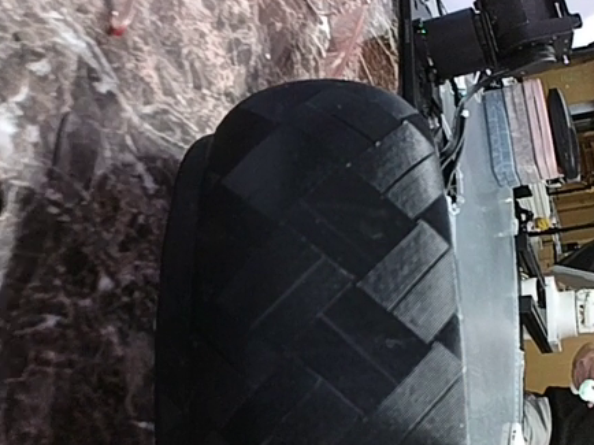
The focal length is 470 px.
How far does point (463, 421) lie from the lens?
3.17 inches

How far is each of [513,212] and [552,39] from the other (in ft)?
1.727

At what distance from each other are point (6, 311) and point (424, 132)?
110 mm

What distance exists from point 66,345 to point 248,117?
0.249 ft

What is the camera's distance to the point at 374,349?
8.1cm

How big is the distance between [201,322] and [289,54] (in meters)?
0.177

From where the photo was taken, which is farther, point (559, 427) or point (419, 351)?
point (559, 427)

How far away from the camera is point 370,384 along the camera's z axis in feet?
0.258

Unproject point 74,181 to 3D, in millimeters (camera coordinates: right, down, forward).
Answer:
(-63, -12, 124)

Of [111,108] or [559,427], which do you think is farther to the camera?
[559,427]

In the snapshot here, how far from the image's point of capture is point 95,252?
12.6 centimetres

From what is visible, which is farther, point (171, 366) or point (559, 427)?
point (559, 427)

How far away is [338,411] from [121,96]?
0.382 feet

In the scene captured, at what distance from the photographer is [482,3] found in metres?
0.364

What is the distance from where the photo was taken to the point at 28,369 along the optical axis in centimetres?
10.2

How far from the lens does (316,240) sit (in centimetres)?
8.8

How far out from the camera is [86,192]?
12.6 centimetres

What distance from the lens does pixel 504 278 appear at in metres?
0.617

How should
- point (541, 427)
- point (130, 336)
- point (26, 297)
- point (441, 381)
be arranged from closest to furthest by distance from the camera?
1. point (441, 381)
2. point (26, 297)
3. point (130, 336)
4. point (541, 427)

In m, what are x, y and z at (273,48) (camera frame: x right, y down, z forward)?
(-0.012, -0.085, 0.220)

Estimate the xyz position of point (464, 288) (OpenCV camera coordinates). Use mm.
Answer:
(160, 62, 426)

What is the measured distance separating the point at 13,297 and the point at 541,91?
0.758 metres

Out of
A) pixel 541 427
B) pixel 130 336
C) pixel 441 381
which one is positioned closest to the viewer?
pixel 441 381
